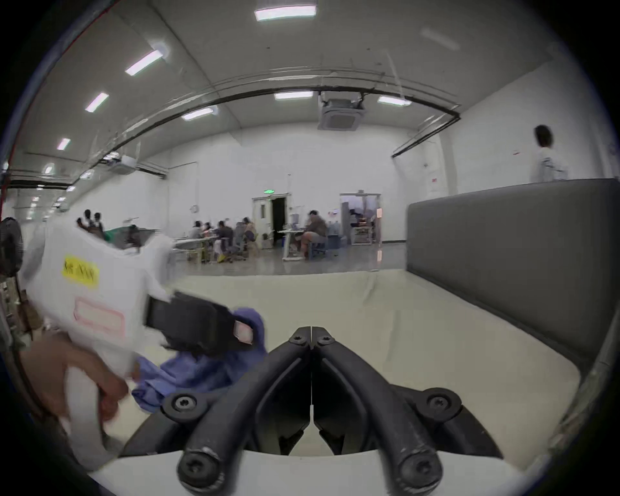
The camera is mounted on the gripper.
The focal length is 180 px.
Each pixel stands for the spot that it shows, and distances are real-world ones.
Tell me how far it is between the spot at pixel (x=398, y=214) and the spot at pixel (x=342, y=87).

5.71m

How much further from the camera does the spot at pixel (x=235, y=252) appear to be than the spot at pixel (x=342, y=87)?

1.94m

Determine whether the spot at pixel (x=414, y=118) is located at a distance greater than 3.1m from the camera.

Yes

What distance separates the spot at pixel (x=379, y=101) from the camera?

4.86m

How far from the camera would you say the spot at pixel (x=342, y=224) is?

7.22m

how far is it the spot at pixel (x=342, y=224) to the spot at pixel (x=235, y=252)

4.31m

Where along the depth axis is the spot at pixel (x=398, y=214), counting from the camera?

7.18m

